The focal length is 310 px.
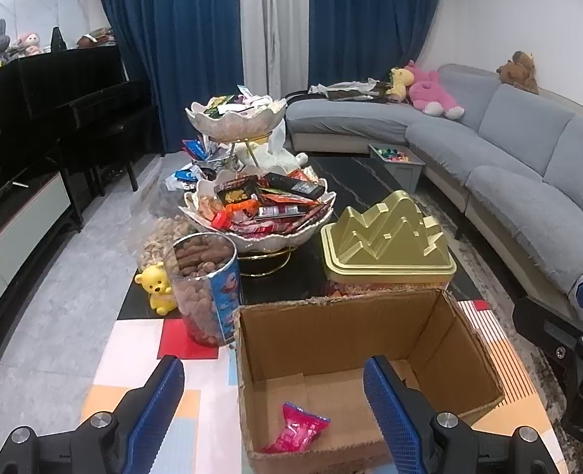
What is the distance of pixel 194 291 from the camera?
0.359 metres

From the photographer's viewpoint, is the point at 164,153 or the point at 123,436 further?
the point at 164,153

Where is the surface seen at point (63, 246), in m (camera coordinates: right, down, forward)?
(-1.265, 0.008, 1.360)

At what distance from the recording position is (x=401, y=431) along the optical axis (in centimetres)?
7.1

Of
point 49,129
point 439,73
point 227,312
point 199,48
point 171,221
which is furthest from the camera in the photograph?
point 439,73

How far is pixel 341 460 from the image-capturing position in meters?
0.200

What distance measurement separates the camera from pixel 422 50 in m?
2.293

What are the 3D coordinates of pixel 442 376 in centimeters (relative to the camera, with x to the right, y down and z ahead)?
(18.6, 16.0, 30.6)

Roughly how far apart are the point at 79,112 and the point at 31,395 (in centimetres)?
133.4

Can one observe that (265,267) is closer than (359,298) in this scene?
No

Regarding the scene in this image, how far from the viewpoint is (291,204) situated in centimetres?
52.0

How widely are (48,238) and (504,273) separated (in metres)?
2.203

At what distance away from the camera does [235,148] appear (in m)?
0.889

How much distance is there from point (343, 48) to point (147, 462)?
2.808 m

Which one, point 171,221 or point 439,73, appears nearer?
point 171,221

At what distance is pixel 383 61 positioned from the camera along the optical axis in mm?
2304

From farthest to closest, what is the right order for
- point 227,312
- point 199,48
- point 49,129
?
point 199,48
point 49,129
point 227,312

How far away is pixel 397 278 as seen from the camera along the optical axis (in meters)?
0.414

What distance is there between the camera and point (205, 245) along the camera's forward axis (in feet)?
1.376

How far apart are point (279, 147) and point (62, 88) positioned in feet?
5.412

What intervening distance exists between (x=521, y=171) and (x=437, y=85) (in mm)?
1175

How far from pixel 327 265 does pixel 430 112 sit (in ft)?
6.704

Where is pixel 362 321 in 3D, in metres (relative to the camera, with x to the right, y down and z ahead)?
(0.080, 0.092, 0.322)
